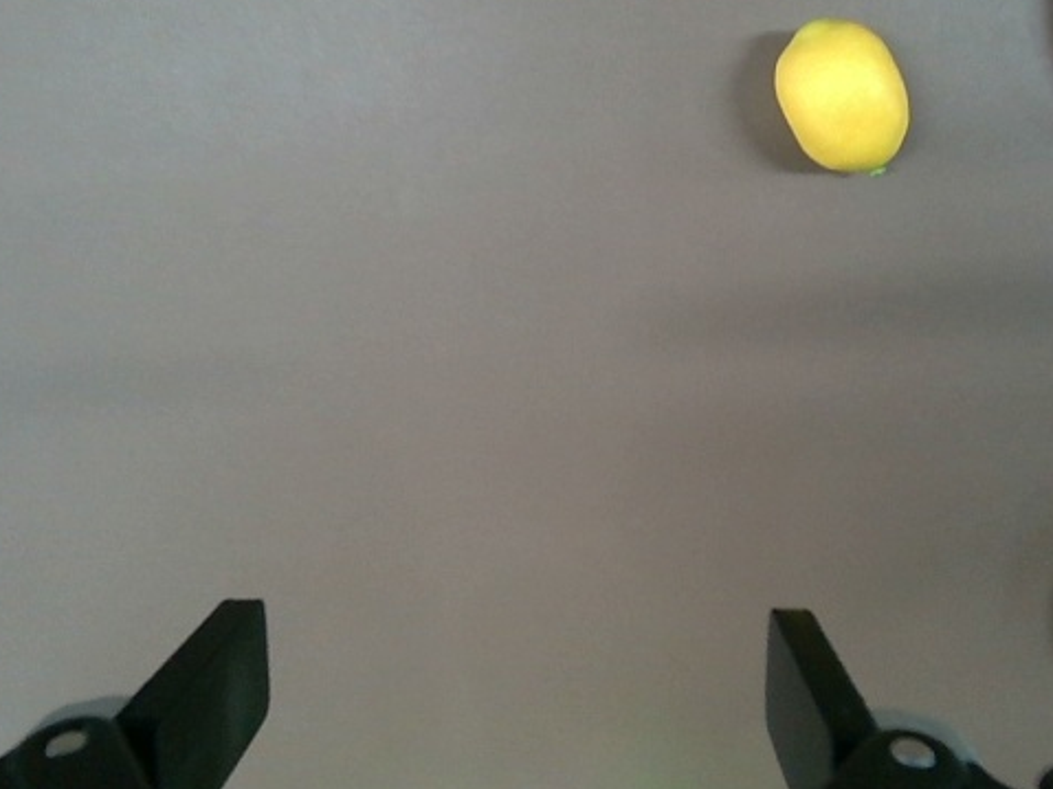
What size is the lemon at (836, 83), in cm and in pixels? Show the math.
Physical size: about 8.7 cm
Endpoints: (807, 24), (880, 169)
Apparent size = sqrt((880 - 807)^2 + (169 - 24)^2) = 162 px
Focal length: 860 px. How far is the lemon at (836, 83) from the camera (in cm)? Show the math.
Depth = focal length * physical size / apparent size = 860 * 8.7 / 162 = 46.2 cm
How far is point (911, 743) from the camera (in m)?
0.11
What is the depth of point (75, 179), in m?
0.52
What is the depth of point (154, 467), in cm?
57.4
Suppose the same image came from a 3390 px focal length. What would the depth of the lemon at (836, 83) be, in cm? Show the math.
Depth = focal length * physical size / apparent size = 3390 * 8.7 / 162 = 182.1 cm
